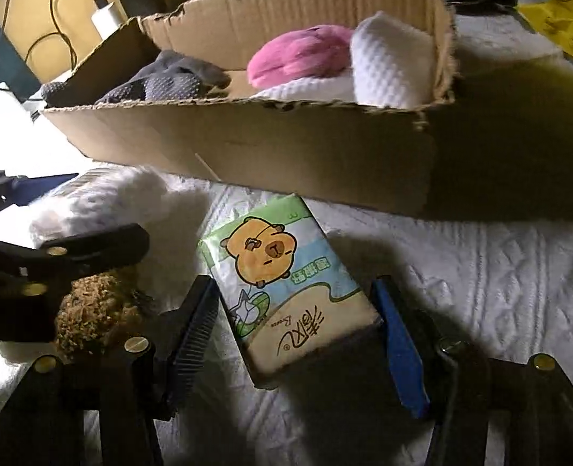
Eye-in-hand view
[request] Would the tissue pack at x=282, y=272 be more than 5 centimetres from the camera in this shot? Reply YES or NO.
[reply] YES
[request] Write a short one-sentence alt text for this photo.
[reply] A robot gripper reaches around a small packet with a cartoon bear on it, in front of an open box of soft items.
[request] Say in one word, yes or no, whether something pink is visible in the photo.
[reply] Yes
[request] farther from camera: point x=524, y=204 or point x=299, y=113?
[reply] point x=524, y=204
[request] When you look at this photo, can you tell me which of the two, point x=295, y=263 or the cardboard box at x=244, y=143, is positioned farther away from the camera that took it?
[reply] the cardboard box at x=244, y=143
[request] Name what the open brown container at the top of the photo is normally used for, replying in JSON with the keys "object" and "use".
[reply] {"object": "cardboard box", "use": "storing or shipping items"}
